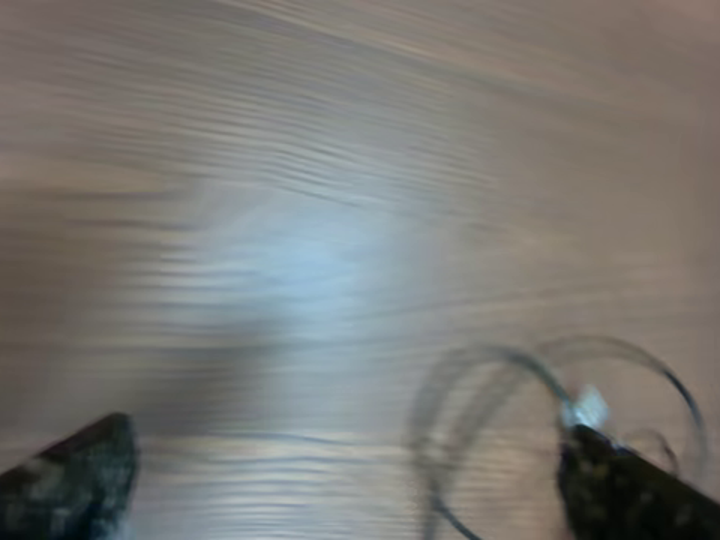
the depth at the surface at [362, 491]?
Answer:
257 mm
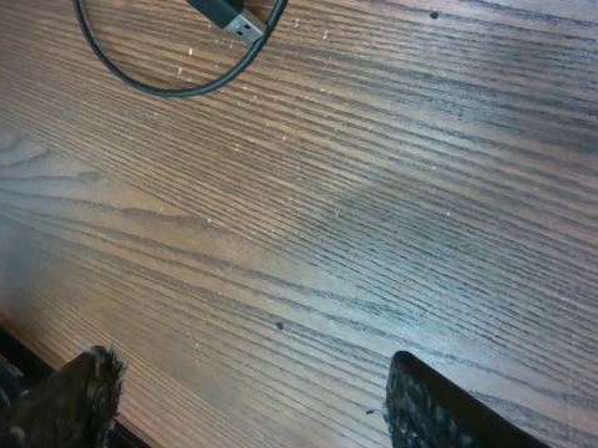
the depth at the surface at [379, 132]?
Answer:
155 mm
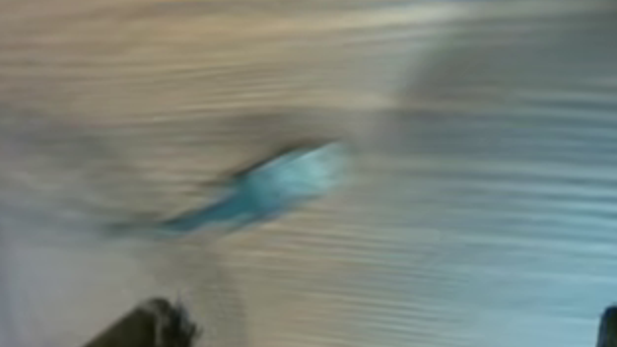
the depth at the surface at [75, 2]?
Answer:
209 mm
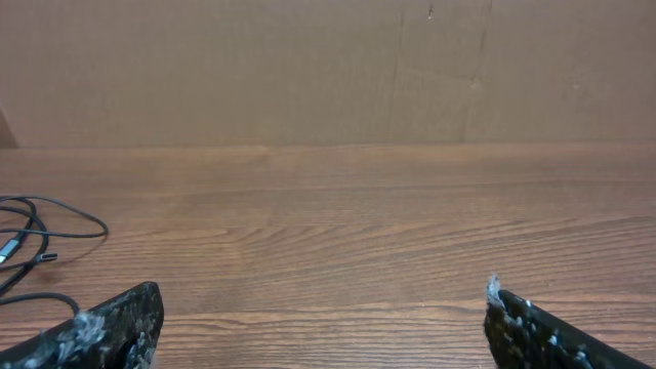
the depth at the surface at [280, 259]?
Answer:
354 mm
